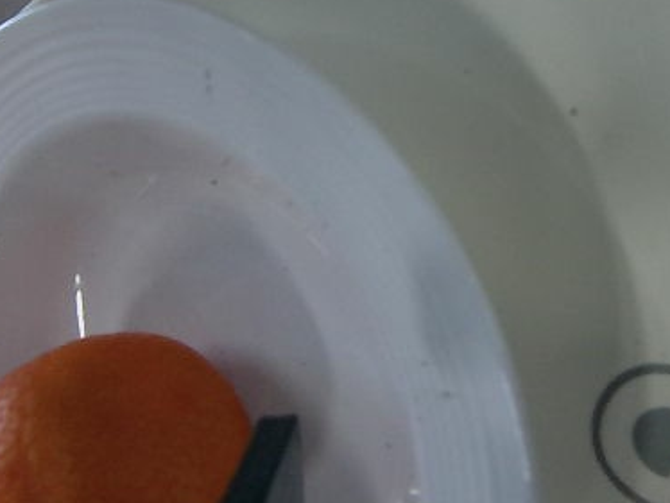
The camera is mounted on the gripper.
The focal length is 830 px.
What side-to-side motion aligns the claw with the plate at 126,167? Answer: 101 millimeters to the left
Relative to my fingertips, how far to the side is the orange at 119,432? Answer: 90 millimeters to the left
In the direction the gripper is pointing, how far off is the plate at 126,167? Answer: approx. 79 millimeters
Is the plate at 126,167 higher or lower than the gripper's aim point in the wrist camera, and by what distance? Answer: 45 millimeters up
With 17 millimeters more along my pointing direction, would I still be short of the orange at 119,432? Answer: yes
